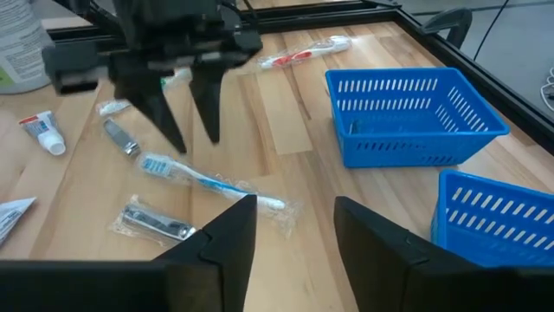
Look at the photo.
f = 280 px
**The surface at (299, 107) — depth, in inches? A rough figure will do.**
roughly 15 inches

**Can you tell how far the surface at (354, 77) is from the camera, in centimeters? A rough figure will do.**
roughly 33 centimeters

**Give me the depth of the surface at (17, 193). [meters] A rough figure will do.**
roughly 0.28 meters

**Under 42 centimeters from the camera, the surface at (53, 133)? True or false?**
true

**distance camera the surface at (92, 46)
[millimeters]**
roughly 208 millimeters

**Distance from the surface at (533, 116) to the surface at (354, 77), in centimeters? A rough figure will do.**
roughly 21 centimeters

